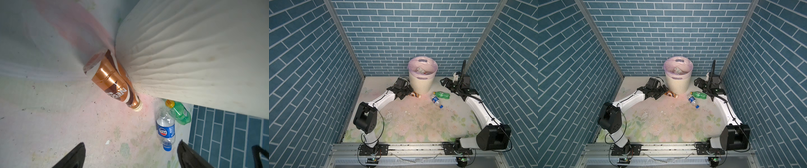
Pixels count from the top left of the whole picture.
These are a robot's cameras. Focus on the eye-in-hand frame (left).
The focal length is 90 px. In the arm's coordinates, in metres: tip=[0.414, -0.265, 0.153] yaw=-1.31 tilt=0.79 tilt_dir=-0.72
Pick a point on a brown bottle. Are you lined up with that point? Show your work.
Brown bottle: at (116, 83)
Where the gripper would land if lowered straight down: (87, 114)
Offset right in the image ≈ 0.035 m
Offset up in the image ≈ 0.061 m
Image right, in the arm's axes = (cos(yaw), sin(yaw)) = (cos(-1.31), sin(-1.31)) = (0.258, -0.966)
Image up, in the arm's axes = (-sin(yaw), cos(yaw)) = (0.966, 0.258)
Move = offset right · image right + offset up · image up = 0.035 · (0.258, -0.966) + 0.061 · (0.966, 0.258) = (0.068, -0.018) m
New position = tip + move = (0.414, -0.265) + (0.068, -0.018) = (0.482, -0.283) m
Length of the move = √(0.068² + (-0.018)²) = 0.070 m
Lined up (within 0.02 m)? 0.070 ≥ 0.02, so no
